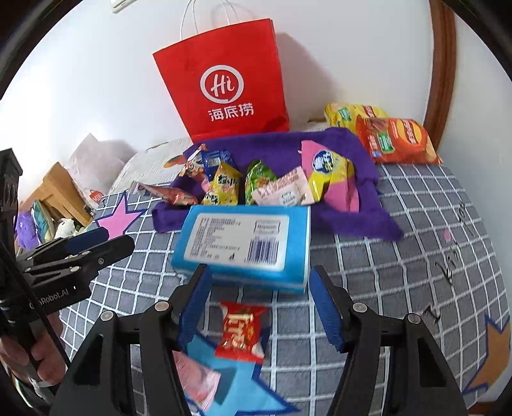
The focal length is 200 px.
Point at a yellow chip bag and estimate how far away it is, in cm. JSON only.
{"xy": [223, 191], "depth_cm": 28.7}
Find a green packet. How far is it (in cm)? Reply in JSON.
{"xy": [260, 173], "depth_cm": 27.9}
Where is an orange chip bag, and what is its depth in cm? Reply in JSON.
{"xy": [392, 140], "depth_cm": 29.0}
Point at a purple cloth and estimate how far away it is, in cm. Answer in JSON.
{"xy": [276, 149], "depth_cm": 37.2}
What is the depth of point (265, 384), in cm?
15.2
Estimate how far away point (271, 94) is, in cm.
31.9
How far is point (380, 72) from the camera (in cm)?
32.7
